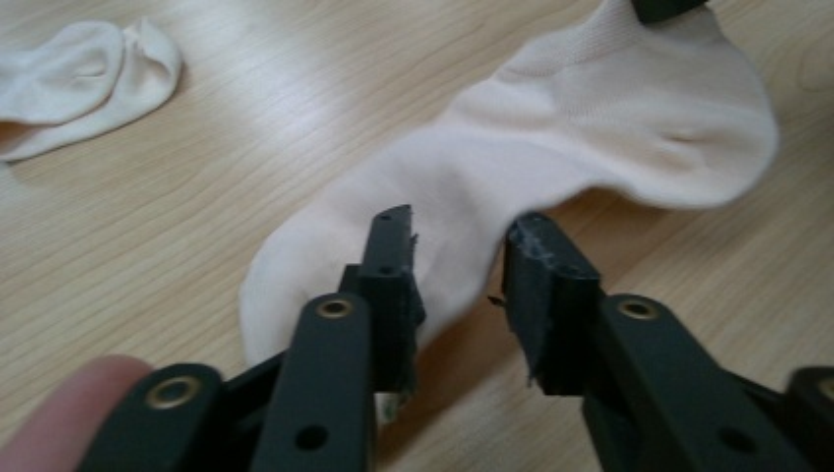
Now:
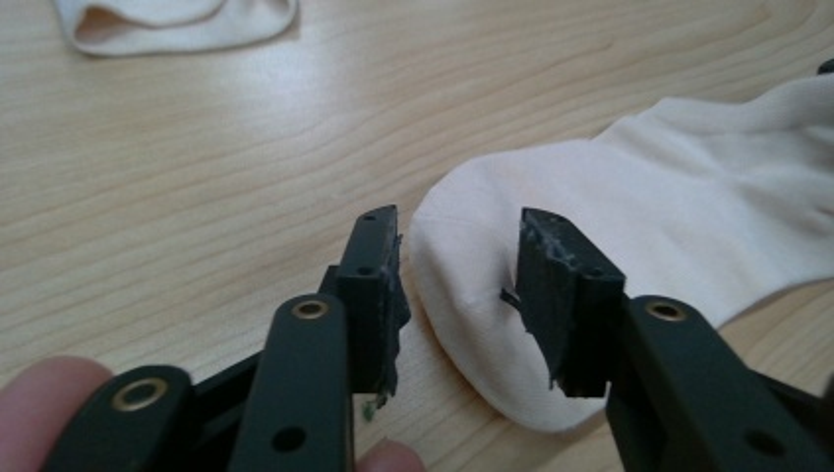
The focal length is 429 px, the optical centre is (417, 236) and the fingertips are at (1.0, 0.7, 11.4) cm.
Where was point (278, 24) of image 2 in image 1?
[164, 93]
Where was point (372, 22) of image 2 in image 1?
[252, 66]
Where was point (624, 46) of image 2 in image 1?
[496, 22]
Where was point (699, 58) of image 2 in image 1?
[576, 12]
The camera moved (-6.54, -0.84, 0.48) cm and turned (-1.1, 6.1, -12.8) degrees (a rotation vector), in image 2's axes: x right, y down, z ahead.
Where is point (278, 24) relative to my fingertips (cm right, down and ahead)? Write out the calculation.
Match in image 1: (164, 93)
Lens distortion: small
Without the rotation = (164, 93) rotated by (1.1, -6.1, 12.8) degrees = (139, 12)
Disparity in x = 139 - 278 = -139 px
Pixels from centre = 139 - 417 = -278 px
Depth = (focal length * move right - pixels from centre * move ahead) / disparity = (429 * (-6.54) - (-278) * 0.48) / (-139) = (-2805.66 - (-133.44)) / (-139) = -2672.22 / (-139) = 19.2 cm
Right of the camera = (x - centre x) * depth / focal length = (278 - 417) * 19.2 / 429 = -6.2 cm
Down from the camera = (y - centre y) * depth / focal length = (24 - 236) * 19.2 / 429 = -9.5 cm
From the fingertips = (right, down, depth) - fingertips = (-6.2, -9.5, 19.2) - (1.0, 0.7, 11.4) = (-7.2, -10.2, 7.8) cm
Would closing now pinch that exact spot? no
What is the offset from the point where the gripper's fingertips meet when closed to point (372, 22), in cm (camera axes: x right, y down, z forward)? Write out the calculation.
Match in image 1: (252, 66)
Lens distortion: small
Without the rotation = (252, 66) rotated by (1.1, -6.1, 12.8) degrees = (242, 9)
Disparity in x = 242 - 372 = -130 px
Pixels from centre = 242 - 417 = -175 px
Depth = (focal length * move right - pixels from centre * move ahead) / disparity = (429 * (-6.54) - (-175) * 0.48) / (-130) = (-2805.66 - (-84)) / (-130) = -2721.66 / (-130) = 20.9 cm
Right of the camera = (x - centre x) * depth / focal length = (372 - 417) * 20.9 / 429 = -2.2 cm
Down from the camera = (y - centre y) * depth / focal length = (22 - 236) * 20.9 / 429 = -10.4 cm
From the fingertips = (right, down, depth) - fingertips = (-2.2, -10.4, 20.9) - (1.0, 0.7, 11.4) = (-3.2, -11.1, 9.5) cm
Would closing now pinch that exact spot? no
